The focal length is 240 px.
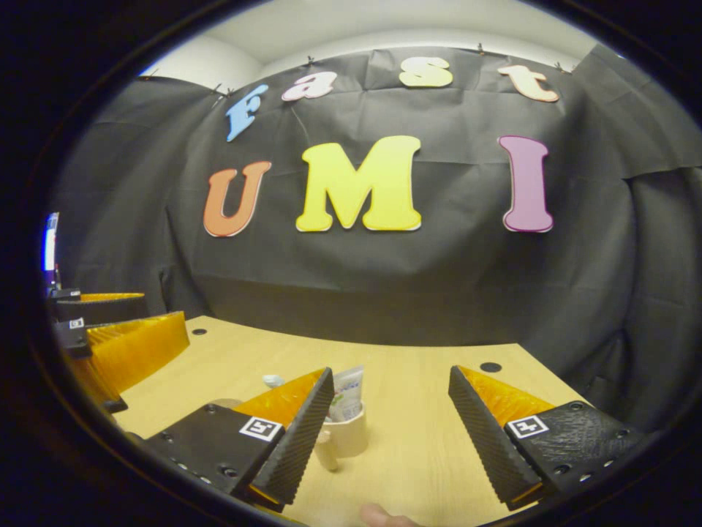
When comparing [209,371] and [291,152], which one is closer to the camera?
[209,371]

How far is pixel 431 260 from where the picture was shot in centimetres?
56.1

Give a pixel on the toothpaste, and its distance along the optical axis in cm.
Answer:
[346, 394], 19.8 cm

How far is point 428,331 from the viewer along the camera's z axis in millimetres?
601

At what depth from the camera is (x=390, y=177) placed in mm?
588

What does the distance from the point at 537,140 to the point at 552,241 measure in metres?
0.33

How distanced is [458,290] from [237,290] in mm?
697

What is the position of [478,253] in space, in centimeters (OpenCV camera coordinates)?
(31.3, -3.0, 51.8)

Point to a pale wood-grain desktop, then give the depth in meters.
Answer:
(398, 381), 0.408 meters

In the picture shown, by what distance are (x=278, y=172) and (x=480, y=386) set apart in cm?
80.6

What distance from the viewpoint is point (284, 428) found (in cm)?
7.2

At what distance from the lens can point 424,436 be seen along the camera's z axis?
9.23 inches

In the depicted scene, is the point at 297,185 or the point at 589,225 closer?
the point at 589,225

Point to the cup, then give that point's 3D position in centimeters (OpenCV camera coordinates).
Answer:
[349, 433], at (-1.3, 20.8, 19.2)

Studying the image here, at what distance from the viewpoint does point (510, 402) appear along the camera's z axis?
75 millimetres

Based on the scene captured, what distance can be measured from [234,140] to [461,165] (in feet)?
2.98

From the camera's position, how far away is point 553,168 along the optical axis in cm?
39.5

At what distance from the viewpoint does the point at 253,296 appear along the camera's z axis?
0.72 m

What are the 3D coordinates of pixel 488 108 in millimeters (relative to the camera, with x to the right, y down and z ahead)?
(392, -564, 482)

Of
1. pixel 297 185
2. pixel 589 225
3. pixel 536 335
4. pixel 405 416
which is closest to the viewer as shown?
pixel 405 416
